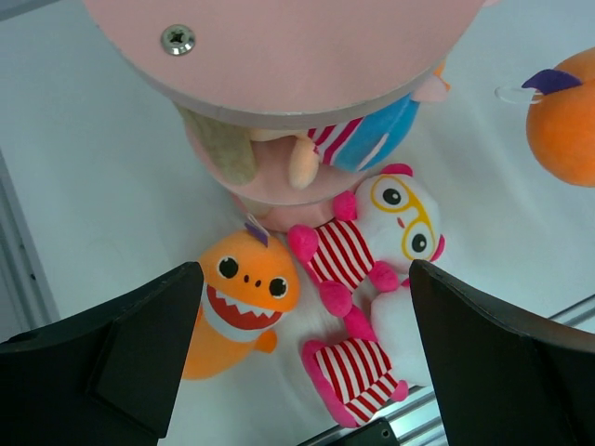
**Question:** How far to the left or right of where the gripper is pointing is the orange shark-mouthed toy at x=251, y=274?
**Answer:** Left 5.5 centimeters.

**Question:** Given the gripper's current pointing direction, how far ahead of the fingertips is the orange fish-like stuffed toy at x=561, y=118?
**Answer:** 16.9 centimeters.

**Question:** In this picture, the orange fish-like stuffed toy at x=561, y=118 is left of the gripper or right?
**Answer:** Right.

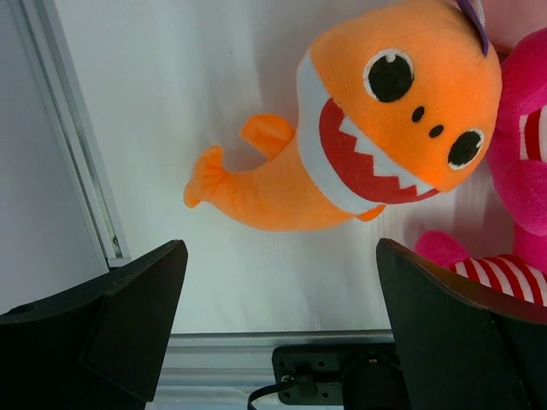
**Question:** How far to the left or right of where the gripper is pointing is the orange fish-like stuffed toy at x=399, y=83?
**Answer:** Right 5.6 centimeters.

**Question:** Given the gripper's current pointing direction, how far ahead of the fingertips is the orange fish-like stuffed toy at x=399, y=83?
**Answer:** 6.5 centimeters.

